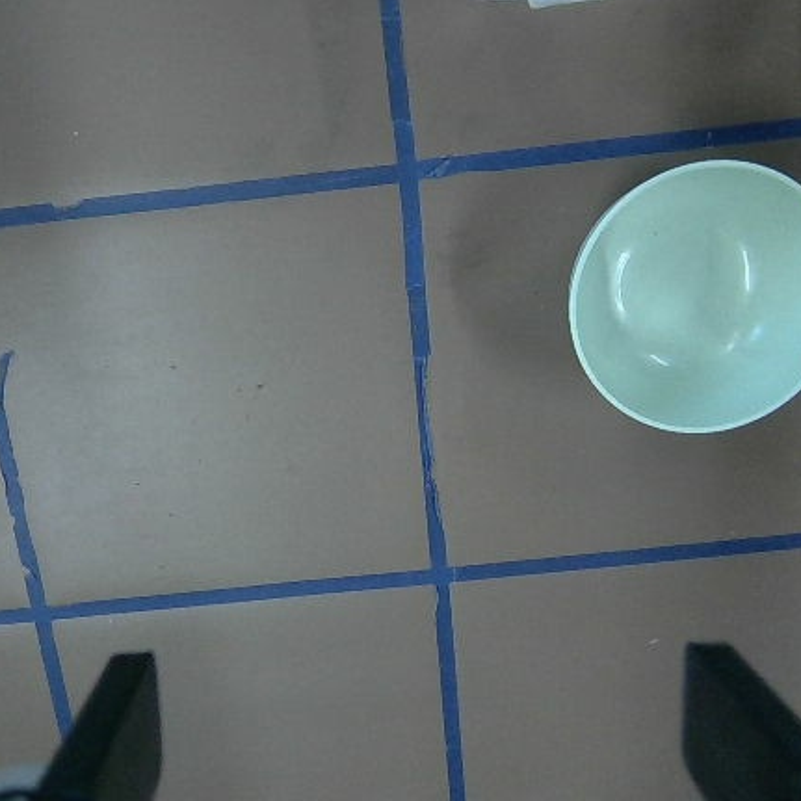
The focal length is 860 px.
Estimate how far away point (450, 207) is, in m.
0.466
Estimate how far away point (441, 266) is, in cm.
47.5
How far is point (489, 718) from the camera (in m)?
0.552
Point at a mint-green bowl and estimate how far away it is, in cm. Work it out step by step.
Position in the image: (709, 281)
Edge pixels: (651, 181), (767, 414)
Size in pixels = sqrt((767 - 651)^2 + (414 - 181)^2) = 260 px
True size ≈ 13.2 cm
Distance = focal length * true size / size in pixels = 860 * 13.2 / 260 = 43.7 cm
